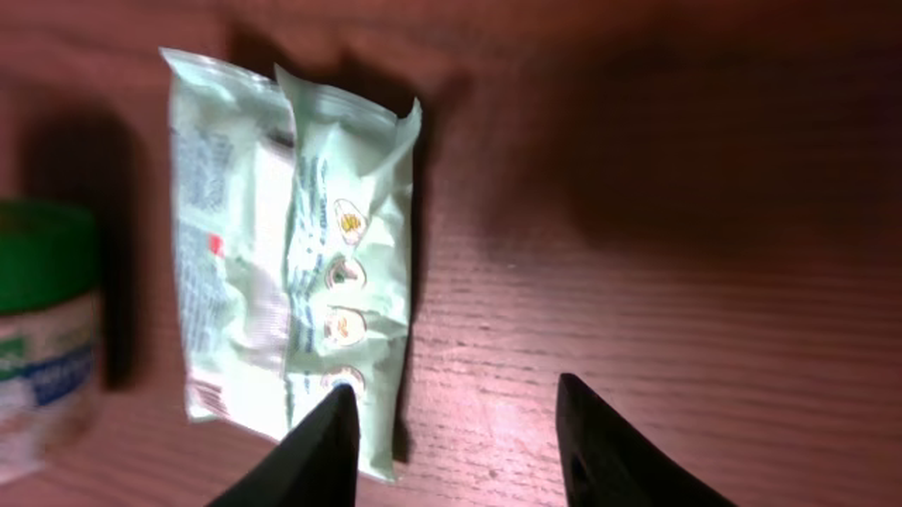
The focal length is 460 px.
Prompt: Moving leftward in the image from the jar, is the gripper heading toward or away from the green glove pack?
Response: Away from.

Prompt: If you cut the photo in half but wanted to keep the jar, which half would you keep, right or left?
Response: Left.

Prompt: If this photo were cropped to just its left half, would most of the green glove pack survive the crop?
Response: Yes.

